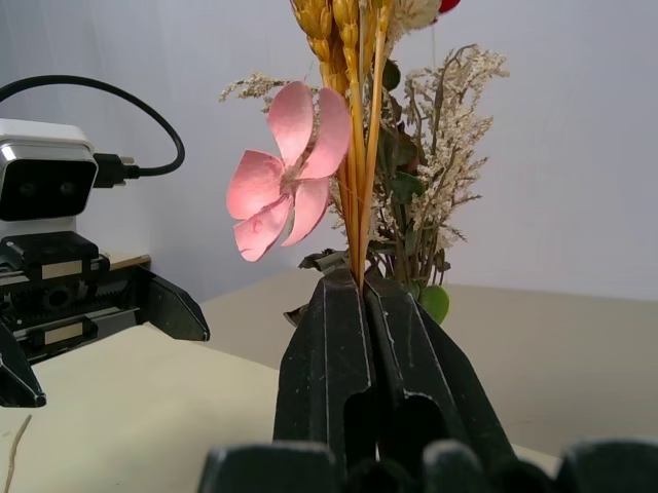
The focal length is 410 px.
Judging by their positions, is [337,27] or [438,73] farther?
[438,73]

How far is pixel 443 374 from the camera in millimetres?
64

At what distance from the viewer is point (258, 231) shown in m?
0.102

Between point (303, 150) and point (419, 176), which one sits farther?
point (419, 176)

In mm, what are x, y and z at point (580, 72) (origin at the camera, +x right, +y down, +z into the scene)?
(360, -244, 565)

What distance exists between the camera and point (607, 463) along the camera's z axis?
0.044 metres

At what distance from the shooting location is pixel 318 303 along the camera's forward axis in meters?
0.078

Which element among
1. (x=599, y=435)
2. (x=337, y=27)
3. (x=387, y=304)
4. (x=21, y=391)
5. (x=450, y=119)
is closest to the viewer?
(x=387, y=304)

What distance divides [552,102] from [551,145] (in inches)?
2.44

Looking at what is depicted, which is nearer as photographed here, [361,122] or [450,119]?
[361,122]

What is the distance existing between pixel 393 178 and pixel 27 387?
0.191 m

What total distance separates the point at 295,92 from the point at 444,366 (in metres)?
0.067

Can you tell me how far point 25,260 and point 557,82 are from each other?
66.4cm

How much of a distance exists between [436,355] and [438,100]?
0.198 meters

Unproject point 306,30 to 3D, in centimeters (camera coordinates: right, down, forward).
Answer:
(-0.4, -5.5, 10.2)

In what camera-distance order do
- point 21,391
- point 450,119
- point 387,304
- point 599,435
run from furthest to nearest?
1. point 599,435
2. point 450,119
3. point 21,391
4. point 387,304

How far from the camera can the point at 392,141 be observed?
228mm

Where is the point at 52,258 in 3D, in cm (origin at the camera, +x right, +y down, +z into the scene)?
(-13.5, 0.6, 20.1)

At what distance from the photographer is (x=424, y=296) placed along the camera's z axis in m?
0.239

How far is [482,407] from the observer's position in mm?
62

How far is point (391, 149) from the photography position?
0.749 feet

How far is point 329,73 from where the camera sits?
0.103m

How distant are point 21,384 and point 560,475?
0.165 metres
